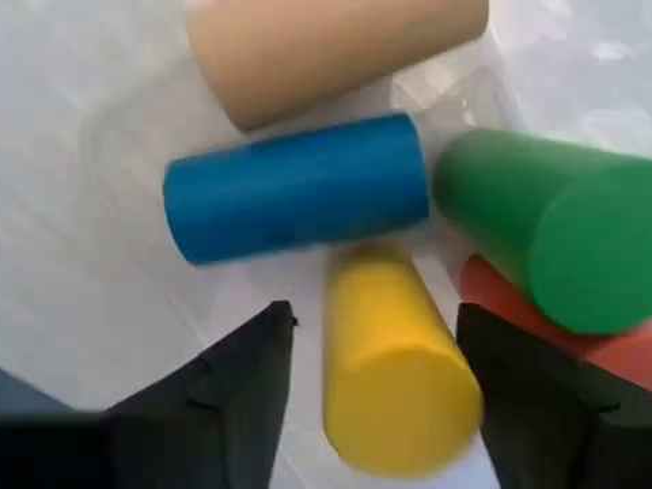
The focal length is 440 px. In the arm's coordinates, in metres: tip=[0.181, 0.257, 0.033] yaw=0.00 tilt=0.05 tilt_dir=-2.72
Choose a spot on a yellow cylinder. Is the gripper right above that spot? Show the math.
Yellow cylinder: pixel (395, 356)
Going straight down, the gripper lands at: (379, 317)
Error right in the picture ≈ 0.001 m
Error up in the picture ≈ 0.013 m (measured parallel to the ground, though from here the point appears below the landing spot)
Picture right, in the arm's axes = (cos(yaw), sin(yaw)) = (cos(0.00), sin(0.00)) = (1.000, 0.000)
Picture up, in the arm's axes = (-sin(yaw), cos(yaw)) = (0.000, 1.000)
Move = error right × picture right + error up × picture up = 0.001 × (1.000, 0.000) + 0.013 × (0.000, 1.000) = (0.001, 0.013) m
New position = tip + move = (0.181, 0.257) + (0.001, 0.013) = (0.182, 0.270) m
Distance to move = √(0.001² + 0.013²) = 0.013 m
Lined up (within 0.02 m)? 0.013 < 0.02, so yes
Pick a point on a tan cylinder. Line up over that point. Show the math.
Tan cylinder: pixel (332, 49)
Going straight down, the gripper lands at: (379, 317)
Error right in the picture ≈ -0.012 m
Error up in the picture ≈ 0.061 m
Picture right, in the arm's axes = (cos(yaw), sin(yaw)) = (cos(0.00), sin(0.00)) = (1.000, 0.000)
Picture up, in the arm's axes = (-sin(yaw), cos(yaw)) = (0.000, 1.000)
Move = error right × picture right + error up × picture up = -0.012 × (1.000, 0.000) + 0.061 × (0.000, 1.000) = (-0.012, 0.061) m
New position = tip + move = (0.181, 0.257) + (-0.012, 0.061) = (0.169, 0.318) m
Distance to move = √((-0.012)² + 0.061²) = 0.062 m
Lined up before the move (within 0.02 m)? 0.062 ≥ 0.02, so no
